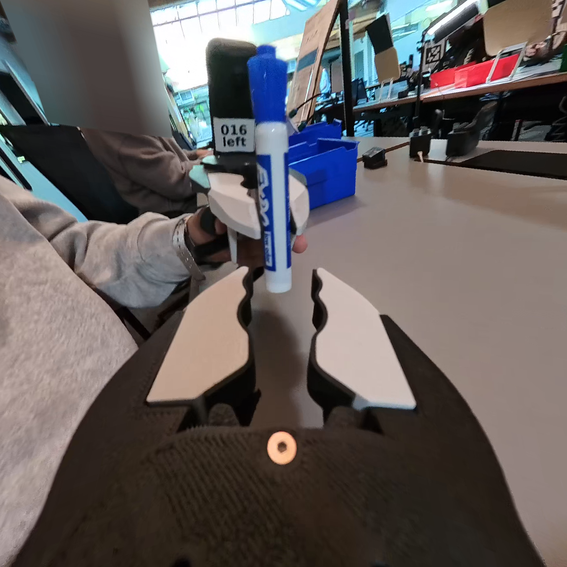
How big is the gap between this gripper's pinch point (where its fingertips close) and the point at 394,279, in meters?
0.188

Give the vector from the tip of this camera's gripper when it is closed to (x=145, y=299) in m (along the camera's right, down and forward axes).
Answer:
(-0.195, 0.029, 0.189)

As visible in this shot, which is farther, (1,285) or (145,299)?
(145,299)

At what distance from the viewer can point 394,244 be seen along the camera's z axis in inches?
13.32

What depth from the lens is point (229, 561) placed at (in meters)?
0.037

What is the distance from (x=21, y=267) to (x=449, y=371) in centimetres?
43.2

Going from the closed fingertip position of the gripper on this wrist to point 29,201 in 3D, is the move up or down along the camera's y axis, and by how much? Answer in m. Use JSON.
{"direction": "up", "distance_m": 0.095}

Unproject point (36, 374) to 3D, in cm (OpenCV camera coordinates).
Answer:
(-23.1, 8.5, 22.3)

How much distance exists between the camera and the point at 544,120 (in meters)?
1.336

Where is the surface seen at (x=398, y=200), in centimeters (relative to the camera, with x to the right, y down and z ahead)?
(21.7, -15.6, 44.9)

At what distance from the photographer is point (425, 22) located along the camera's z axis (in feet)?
15.385

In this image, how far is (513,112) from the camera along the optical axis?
1434 mm

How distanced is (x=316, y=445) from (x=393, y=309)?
0.729ft

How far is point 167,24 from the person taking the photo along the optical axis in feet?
15.137

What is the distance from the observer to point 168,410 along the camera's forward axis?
0.061 meters

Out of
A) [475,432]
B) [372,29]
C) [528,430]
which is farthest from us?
[372,29]

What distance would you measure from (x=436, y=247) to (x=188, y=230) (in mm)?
308

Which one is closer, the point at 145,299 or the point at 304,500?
the point at 304,500

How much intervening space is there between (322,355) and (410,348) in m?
0.030

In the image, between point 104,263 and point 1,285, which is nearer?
point 1,285

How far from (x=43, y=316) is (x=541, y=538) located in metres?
0.411

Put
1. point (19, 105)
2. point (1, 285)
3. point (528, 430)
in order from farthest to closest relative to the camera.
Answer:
point (19, 105), point (1, 285), point (528, 430)

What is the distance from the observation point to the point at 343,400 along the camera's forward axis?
0.068m

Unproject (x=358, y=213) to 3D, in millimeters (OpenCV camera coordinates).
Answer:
(142, -132, 449)

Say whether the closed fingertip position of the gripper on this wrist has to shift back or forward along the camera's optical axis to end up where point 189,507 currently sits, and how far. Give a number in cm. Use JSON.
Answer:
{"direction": "back", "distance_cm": 10.3}

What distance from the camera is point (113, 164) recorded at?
2.738ft

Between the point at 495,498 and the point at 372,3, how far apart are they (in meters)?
7.881
